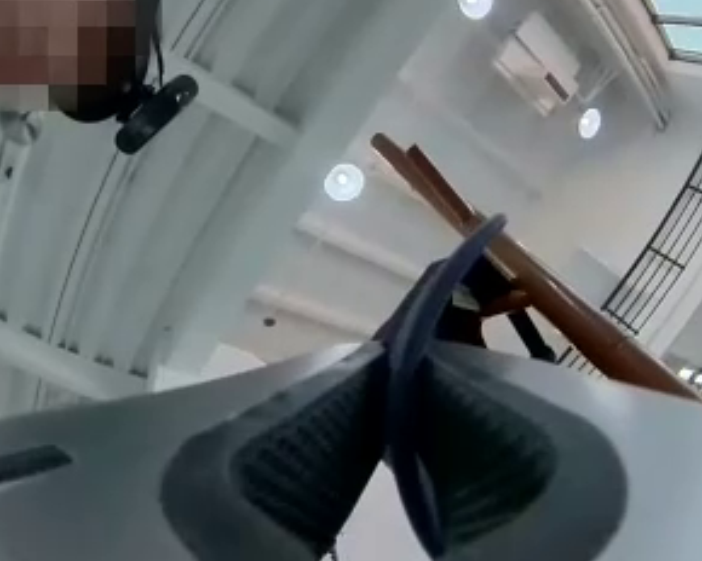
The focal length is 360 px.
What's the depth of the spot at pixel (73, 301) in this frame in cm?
205 cm

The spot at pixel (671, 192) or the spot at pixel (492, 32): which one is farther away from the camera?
The spot at pixel (671, 192)

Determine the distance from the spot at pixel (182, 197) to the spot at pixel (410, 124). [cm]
406 cm

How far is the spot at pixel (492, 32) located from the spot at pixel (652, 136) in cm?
394 cm

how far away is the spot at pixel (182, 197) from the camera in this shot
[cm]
182 cm

